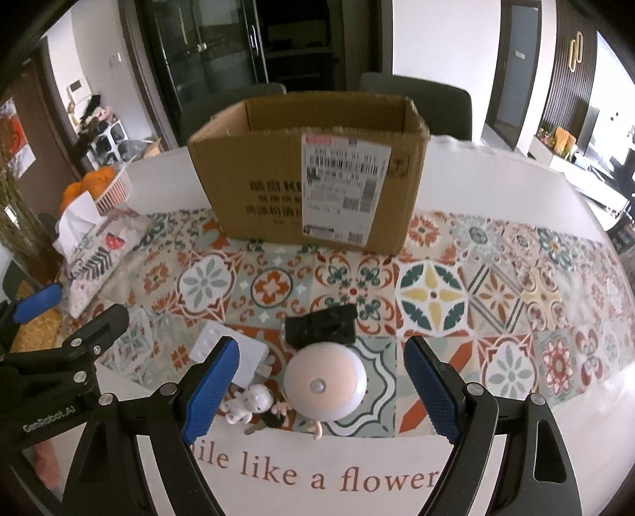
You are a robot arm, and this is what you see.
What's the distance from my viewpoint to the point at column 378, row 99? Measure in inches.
Somewhere near 9.8 in.
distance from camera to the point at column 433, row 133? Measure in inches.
23.4 in from the camera.
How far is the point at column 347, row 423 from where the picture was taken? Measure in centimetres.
18.9 cm, roughly.
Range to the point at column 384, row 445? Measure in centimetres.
17.4 cm from the camera.
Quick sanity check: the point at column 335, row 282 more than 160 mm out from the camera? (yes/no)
Yes
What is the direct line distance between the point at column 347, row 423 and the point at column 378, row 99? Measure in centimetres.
Approximately 36.5 cm.
